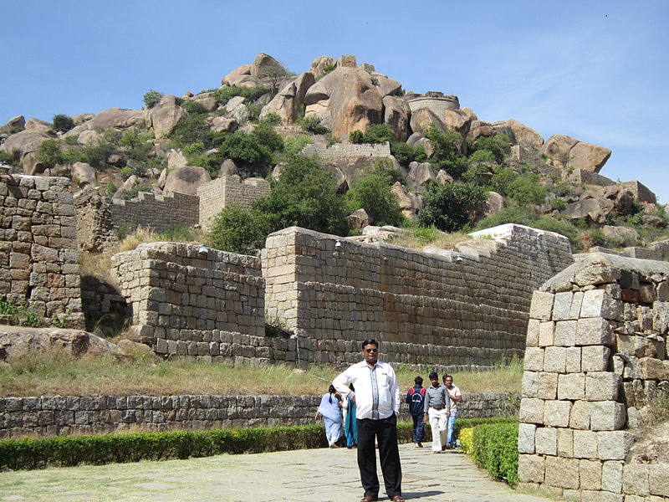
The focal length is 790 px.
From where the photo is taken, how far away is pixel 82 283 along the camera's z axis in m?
14.2

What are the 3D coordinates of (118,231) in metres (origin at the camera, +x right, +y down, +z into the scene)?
(-6.93, -0.63, 25.34)

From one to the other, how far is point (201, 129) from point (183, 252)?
47545 mm

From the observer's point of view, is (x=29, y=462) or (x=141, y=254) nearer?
(x=29, y=462)

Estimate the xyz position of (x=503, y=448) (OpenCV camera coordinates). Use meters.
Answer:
(1.79, 2.09, 8.38)

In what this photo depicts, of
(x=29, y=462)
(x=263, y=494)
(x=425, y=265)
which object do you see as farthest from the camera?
(x=425, y=265)

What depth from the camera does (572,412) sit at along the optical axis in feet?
24.2

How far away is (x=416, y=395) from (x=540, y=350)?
5.63m

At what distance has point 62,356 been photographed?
11500 mm

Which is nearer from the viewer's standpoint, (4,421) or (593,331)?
(593,331)

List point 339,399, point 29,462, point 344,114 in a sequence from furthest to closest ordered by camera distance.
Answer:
point 344,114
point 339,399
point 29,462

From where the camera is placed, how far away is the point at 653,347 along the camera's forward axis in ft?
24.9

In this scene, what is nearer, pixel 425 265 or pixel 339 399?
pixel 339 399

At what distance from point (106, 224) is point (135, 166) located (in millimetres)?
30948

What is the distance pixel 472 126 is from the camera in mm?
63000

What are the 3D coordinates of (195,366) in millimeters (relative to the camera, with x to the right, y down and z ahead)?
(-2402, 1983, 13641)

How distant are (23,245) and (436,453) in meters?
7.38

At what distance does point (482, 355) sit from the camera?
901 inches

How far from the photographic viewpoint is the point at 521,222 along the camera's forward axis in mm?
41188

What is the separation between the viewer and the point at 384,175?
44.1 m

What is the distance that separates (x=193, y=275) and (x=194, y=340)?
1.23 metres

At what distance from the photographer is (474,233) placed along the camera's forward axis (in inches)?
1007

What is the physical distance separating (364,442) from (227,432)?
170 inches
